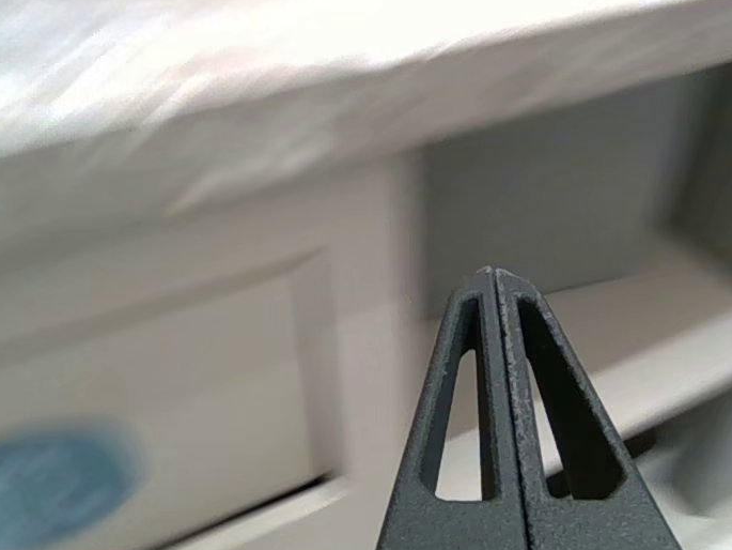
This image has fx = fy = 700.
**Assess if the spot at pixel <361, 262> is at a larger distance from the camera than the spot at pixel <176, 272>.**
yes

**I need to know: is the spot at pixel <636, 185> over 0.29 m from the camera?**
yes

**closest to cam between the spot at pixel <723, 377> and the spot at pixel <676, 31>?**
the spot at pixel <676, 31>

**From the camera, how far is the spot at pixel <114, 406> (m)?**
0.339 m

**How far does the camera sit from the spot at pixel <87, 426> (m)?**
0.338 m

